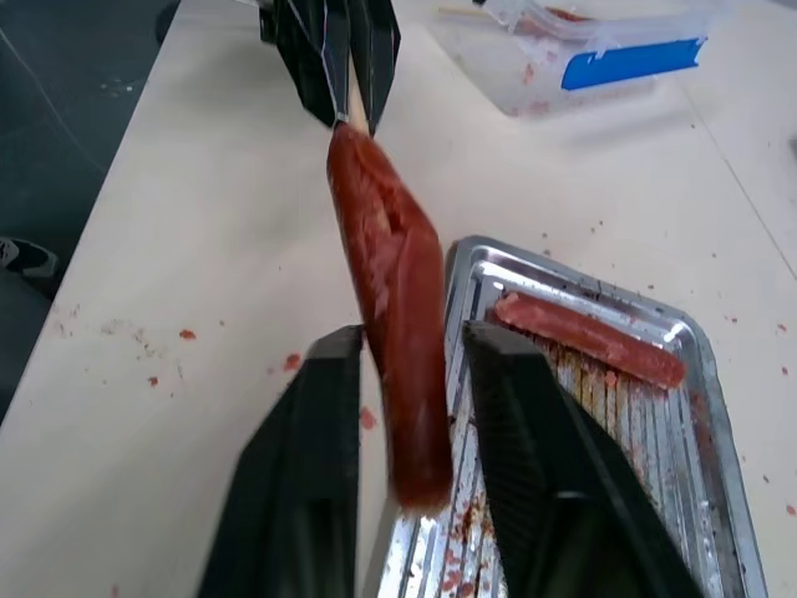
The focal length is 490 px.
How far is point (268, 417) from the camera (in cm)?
7.4
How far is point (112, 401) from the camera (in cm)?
16.5
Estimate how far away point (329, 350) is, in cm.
9.1
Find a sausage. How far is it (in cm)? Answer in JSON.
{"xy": [391, 246], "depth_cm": 9.4}
